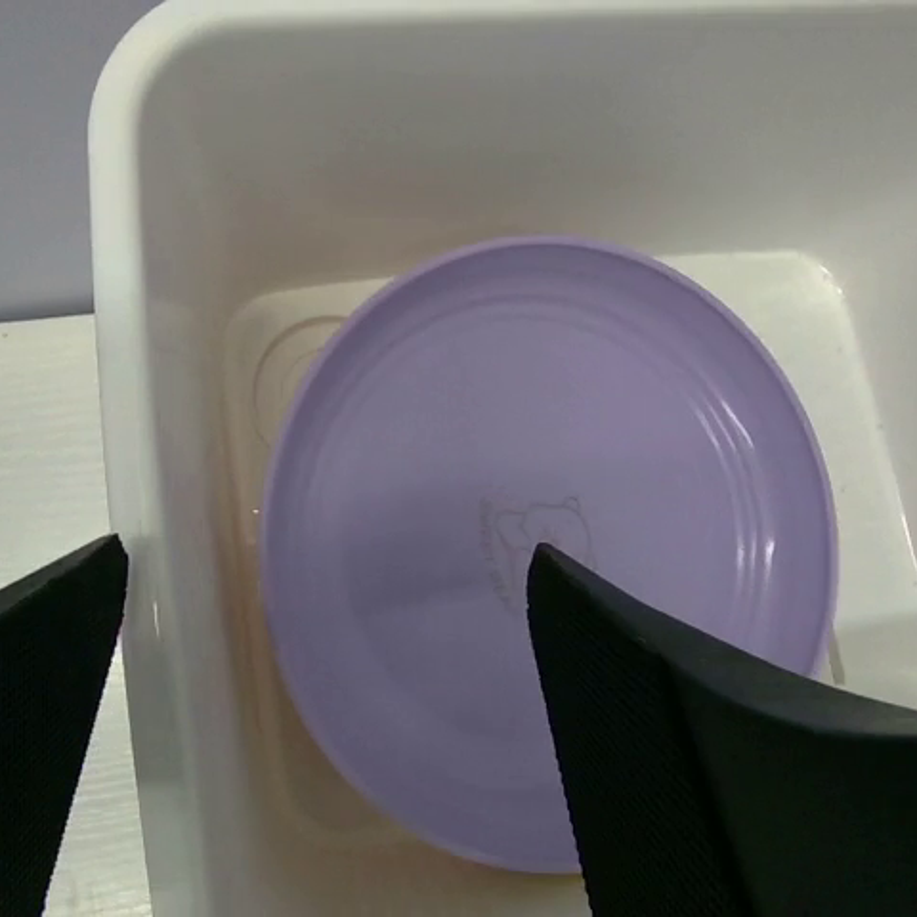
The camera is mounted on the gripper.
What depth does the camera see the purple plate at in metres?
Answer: 0.252 m.
